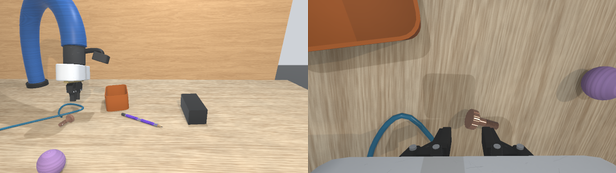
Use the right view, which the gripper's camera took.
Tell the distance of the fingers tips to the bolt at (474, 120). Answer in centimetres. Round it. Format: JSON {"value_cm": 4}
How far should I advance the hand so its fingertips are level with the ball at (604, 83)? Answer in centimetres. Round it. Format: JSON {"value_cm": 7}
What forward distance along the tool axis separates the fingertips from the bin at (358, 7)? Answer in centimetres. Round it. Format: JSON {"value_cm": 3}
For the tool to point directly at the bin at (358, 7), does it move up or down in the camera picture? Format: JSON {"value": "up"}
